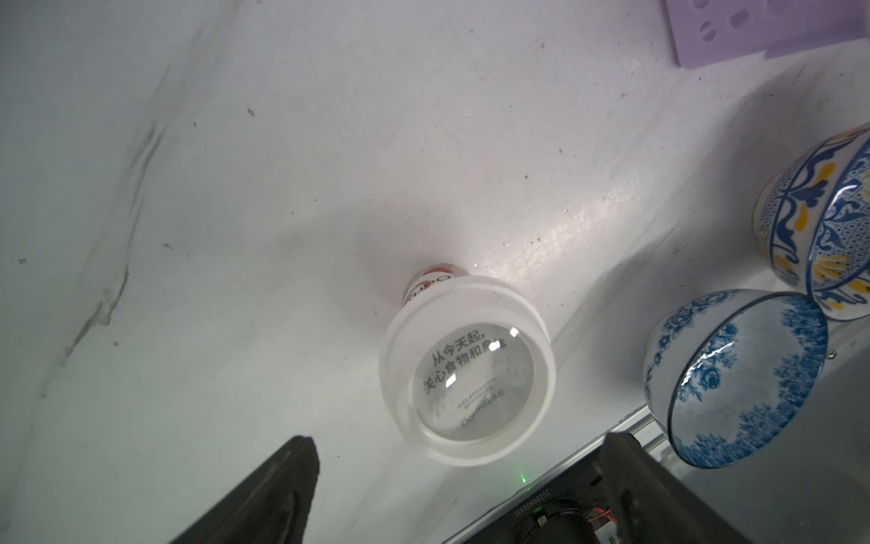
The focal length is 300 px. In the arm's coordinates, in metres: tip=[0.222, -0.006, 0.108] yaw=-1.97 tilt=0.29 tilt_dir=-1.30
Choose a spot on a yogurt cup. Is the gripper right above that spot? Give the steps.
Yogurt cup: pixel (466, 371)
Where the gripper would land: (435, 400)
Gap right in the image ≈ 0.012 m
Gap up in the image ≈ 0.010 m
Image right, in the arm's axes = (cos(yaw), sin(yaw)) = (cos(-1.97), sin(-1.97)) = (-0.389, -0.921)
Image up, in the arm's axes = (-sin(yaw), cos(yaw)) = (0.921, -0.389)
Move = gap right × image right + gap up × image up = 0.012 × (-0.389, -0.921) + 0.010 × (0.921, -0.389) = (0.005, -0.015) m
New position = tip + move = (0.222, -0.006) + (0.005, -0.015) = (0.227, -0.021) m
Length of the move = √(0.005² + (-0.015)²) = 0.016 m
Lined up (within 0.02 m)? 0.016 < 0.02, so yes
